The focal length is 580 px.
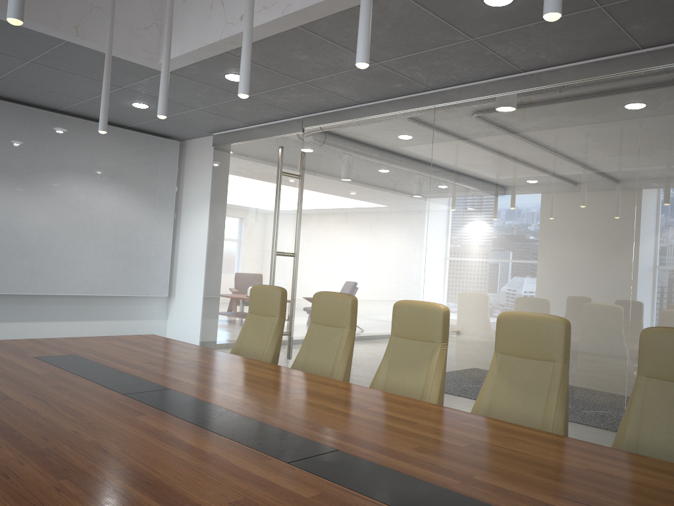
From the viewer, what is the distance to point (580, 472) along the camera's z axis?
215 cm

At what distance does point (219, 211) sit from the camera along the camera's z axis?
28.3ft

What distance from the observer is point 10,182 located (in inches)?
297

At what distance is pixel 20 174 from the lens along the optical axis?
764 centimetres

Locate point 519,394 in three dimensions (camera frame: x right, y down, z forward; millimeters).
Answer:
(1038, 802, 3316)

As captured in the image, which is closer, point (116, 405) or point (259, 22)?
point (116, 405)

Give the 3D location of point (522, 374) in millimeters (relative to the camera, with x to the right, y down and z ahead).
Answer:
(1063, 697, 3349)

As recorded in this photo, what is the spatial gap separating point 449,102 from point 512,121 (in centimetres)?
75

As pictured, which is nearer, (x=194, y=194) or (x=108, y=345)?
(x=108, y=345)

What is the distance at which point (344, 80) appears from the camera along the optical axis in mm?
5945

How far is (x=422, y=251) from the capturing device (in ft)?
19.9

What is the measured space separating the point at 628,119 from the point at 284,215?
423 centimetres

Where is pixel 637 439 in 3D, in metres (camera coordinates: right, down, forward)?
(1.47, 0.91, 2.85)

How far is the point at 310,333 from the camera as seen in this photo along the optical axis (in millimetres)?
4569

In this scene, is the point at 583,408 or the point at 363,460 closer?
the point at 363,460

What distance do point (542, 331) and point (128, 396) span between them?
2239mm

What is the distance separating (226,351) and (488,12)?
5.78m

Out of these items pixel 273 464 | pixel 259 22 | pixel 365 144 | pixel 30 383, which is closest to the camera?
pixel 273 464

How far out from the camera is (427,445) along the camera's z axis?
2354 millimetres

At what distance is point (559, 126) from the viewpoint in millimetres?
5153

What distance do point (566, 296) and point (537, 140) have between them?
1.43 meters

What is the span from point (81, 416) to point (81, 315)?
659cm

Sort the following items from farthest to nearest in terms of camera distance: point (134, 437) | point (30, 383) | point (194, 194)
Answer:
point (194, 194) > point (30, 383) > point (134, 437)
